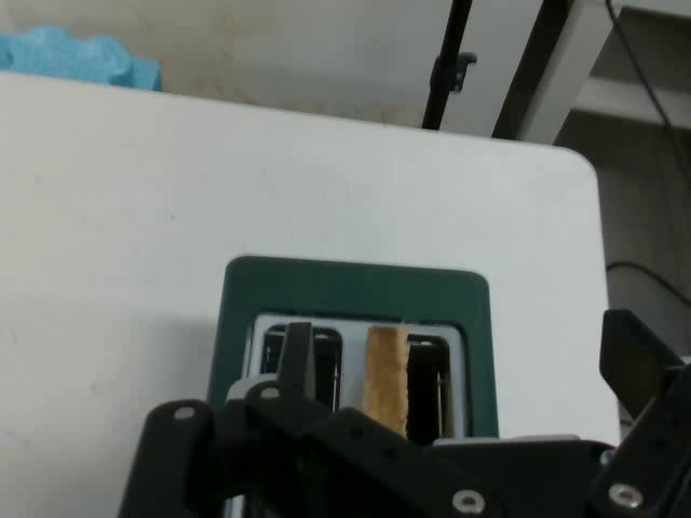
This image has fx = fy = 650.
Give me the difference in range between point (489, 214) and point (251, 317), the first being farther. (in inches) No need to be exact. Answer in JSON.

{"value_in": 10}

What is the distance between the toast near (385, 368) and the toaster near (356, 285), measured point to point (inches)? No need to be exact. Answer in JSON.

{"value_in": 3}

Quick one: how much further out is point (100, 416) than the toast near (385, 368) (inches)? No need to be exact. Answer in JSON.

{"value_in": 8}

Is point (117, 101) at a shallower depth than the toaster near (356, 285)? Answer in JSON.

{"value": false}

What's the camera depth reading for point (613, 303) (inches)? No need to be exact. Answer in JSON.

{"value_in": 47}

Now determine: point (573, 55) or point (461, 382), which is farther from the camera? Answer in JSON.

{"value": "point (573, 55)"}

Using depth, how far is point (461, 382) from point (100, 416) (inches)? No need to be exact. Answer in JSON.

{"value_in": 10}

